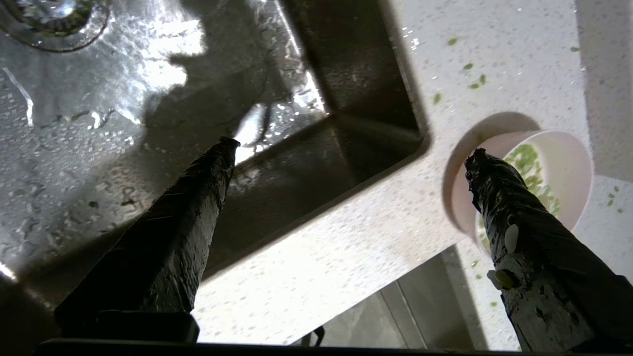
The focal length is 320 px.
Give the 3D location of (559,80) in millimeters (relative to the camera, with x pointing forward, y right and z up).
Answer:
(313, 237, 101)

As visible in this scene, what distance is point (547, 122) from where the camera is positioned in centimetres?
33.0

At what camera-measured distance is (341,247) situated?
294mm

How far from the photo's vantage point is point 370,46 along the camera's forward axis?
280 mm

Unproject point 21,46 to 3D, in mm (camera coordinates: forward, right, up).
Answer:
(346, -320, 148)

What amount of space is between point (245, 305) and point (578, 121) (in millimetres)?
392

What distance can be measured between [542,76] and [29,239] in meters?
0.621

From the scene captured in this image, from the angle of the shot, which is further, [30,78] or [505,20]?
[30,78]

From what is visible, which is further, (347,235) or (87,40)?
(87,40)

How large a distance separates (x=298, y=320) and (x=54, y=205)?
34.9 cm

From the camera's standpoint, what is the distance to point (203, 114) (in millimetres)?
422

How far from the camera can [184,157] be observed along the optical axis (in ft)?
1.419

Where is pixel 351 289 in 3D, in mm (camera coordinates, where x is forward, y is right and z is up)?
(312, 33, -103)

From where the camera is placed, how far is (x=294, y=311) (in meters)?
0.296

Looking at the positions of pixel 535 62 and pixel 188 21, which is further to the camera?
pixel 188 21

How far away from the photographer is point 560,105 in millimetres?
324

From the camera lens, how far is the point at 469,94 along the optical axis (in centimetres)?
29.4

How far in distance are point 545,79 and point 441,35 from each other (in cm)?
12.8

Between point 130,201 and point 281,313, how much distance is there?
0.275 meters

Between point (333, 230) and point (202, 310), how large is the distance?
5.03 inches

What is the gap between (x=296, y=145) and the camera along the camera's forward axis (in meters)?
0.464
